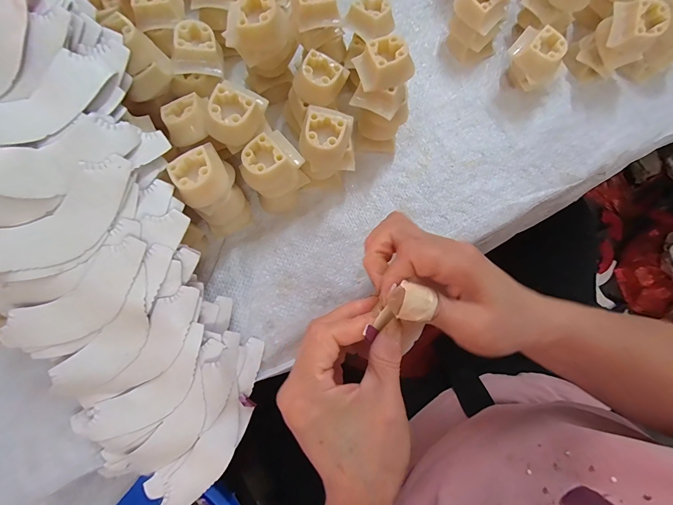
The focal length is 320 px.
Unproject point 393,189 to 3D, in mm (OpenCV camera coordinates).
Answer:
(55, -60, 304)

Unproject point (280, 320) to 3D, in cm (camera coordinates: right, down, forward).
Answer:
(-4.8, 5.9, 27.6)

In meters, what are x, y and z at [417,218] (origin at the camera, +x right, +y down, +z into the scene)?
(0.076, -0.032, 0.297)

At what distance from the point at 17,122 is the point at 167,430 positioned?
0.786 feet

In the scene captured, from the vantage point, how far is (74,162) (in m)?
0.206

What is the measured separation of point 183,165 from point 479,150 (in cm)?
26.6

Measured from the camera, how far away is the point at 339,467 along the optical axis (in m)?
0.162

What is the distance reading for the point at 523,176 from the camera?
11.98 inches

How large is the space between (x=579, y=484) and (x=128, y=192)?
0.352 meters

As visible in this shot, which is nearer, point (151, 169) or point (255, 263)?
point (151, 169)

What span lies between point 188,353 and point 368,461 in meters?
0.156

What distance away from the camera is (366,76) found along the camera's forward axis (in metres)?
0.250

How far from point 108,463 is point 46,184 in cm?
21.5

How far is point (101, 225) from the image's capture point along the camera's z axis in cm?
21.8

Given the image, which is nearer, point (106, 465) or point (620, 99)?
point (106, 465)

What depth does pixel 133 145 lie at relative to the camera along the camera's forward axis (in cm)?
22.3

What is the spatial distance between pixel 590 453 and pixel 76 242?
0.369 metres

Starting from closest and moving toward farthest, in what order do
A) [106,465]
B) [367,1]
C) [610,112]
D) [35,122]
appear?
[35,122] < [106,465] < [367,1] < [610,112]

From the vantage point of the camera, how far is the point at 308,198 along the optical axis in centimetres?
30.0

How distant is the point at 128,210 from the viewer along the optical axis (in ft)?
0.726

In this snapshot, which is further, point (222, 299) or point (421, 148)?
point (421, 148)

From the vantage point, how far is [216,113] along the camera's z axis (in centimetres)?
23.0

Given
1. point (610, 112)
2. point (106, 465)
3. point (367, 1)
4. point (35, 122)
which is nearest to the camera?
point (35, 122)
